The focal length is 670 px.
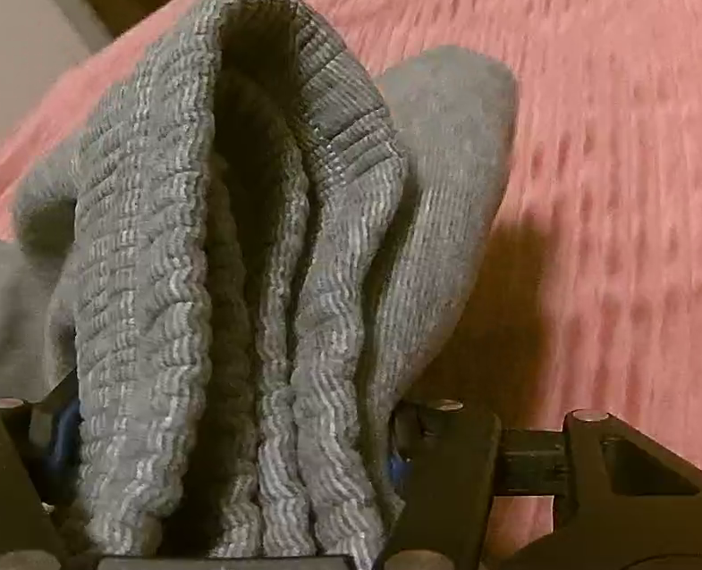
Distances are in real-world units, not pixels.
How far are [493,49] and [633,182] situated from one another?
14.6 cm

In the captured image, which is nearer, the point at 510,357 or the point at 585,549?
the point at 585,549

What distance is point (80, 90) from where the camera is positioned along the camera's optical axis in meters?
0.621

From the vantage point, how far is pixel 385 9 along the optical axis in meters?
0.460

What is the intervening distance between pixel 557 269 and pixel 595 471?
0.199 metres

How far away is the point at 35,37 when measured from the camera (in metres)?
1.308

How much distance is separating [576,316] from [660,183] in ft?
0.258

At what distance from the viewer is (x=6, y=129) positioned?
1.303 m

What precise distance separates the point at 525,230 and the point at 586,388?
0.084 metres

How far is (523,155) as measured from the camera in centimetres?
31.9

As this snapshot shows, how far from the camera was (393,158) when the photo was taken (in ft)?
0.396

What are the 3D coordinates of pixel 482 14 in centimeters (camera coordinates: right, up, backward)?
(9.2, 17.4, -40.9)

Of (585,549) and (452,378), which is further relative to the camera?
(452,378)

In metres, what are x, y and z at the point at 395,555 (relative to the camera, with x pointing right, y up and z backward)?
(0.005, -0.028, -0.064)

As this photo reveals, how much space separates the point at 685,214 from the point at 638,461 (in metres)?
0.210

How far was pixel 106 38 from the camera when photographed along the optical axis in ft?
4.783

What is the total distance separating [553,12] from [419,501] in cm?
38.0

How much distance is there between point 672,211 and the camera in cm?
26.3

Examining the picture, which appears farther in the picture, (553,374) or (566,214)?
(566,214)

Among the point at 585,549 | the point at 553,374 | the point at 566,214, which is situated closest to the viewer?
the point at 585,549

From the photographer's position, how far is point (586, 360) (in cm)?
24.0

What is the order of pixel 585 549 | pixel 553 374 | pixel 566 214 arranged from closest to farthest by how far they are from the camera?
pixel 585 549
pixel 553 374
pixel 566 214

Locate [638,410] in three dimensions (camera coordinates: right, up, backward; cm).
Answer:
(10.3, -4.5, -21.9)
